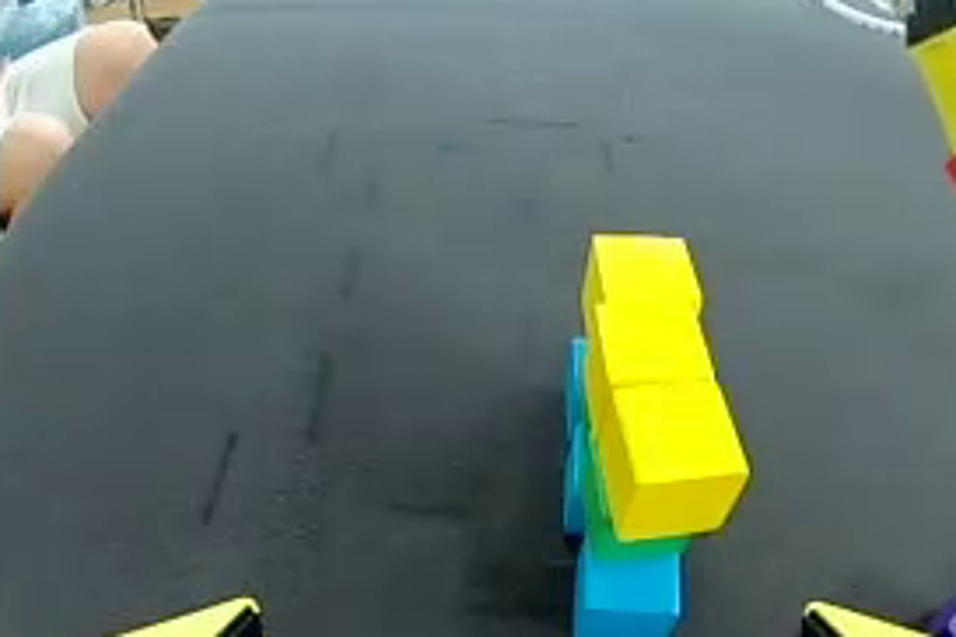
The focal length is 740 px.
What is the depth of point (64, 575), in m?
0.226
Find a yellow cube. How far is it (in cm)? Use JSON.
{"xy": [628, 267], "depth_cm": 22.7}
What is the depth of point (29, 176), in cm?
79.3
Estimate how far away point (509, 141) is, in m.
0.428
